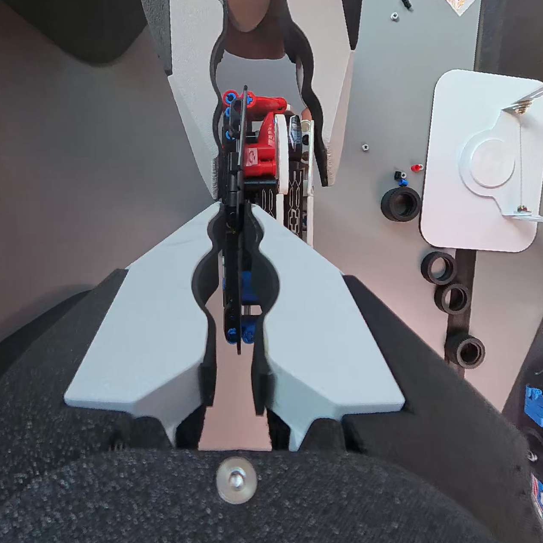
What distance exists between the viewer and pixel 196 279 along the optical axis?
92mm

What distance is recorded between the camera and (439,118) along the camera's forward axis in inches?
17.68

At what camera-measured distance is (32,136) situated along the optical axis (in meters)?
0.354

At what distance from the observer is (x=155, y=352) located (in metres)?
0.073

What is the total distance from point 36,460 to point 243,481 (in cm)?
3.3

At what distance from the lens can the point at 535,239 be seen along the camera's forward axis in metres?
0.512

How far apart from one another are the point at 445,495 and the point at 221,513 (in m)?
0.032

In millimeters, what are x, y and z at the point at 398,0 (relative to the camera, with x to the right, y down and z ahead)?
(154, -339, 415)

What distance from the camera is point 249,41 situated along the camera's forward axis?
200mm

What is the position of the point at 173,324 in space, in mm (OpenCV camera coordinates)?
(-23, 12, 79)

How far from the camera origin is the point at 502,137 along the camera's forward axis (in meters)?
0.467

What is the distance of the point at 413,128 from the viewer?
1.468 feet

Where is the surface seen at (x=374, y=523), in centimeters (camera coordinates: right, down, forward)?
(1.3, 3.3, 5.1)

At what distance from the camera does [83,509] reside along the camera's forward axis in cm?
4.7
